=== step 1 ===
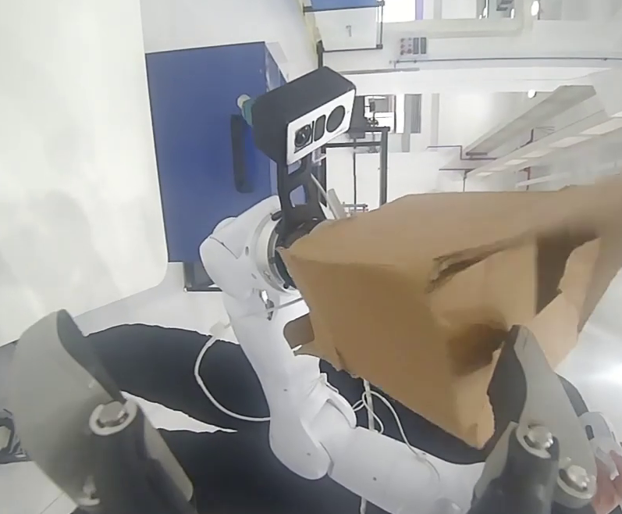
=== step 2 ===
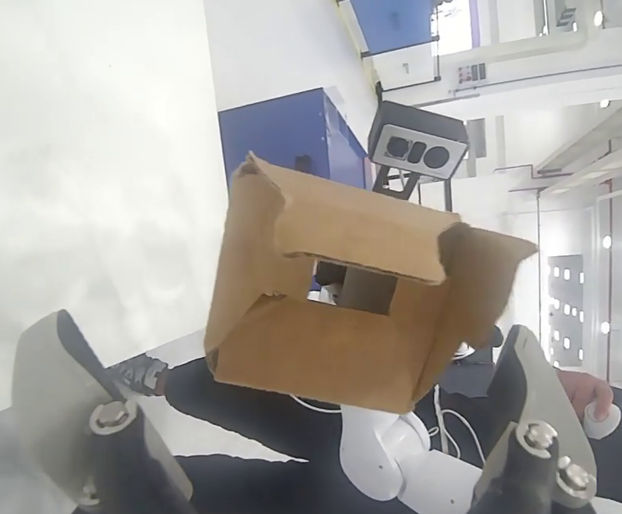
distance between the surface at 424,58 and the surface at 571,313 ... 5.0 m
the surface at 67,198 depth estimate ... 0.4 m
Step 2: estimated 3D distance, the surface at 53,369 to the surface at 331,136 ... 0.8 m
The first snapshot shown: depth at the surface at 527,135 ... 7.0 m
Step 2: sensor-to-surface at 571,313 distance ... 6.4 m
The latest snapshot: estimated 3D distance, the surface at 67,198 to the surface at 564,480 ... 0.5 m
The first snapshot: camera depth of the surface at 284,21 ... 4.4 m
